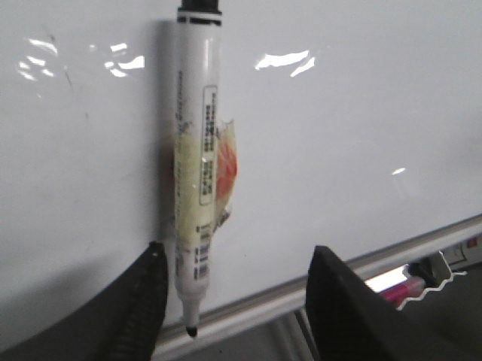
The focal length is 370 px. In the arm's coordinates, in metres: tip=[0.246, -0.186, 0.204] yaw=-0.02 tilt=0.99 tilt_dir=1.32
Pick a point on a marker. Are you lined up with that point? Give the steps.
Marker: at (198, 16)
Spot straight below the gripper: (191, 309)
Gap right in the image ≈ -0.029 m
Gap up in the image ≈ 0.069 m
Image right, in the arm's axes = (cos(yaw), sin(yaw)) = (cos(-0.02), sin(-0.02)) = (1.000, -0.020)
Image up, in the arm's axes = (-sin(yaw), cos(yaw)) = (0.020, 1.000)
Move = gap right × image right + gap up × image up = -0.029 × (1.000, -0.020) + 0.069 × (0.020, 1.000) = (-0.028, 0.070) m
New position = tip + move = (0.246, -0.186) + (-0.028, 0.070) = (0.218, -0.116) m
Distance to move = √((-0.028)² + 0.070²) = 0.075 m
Lined up (within 0.02 m)? 0.075 ≥ 0.02, so no
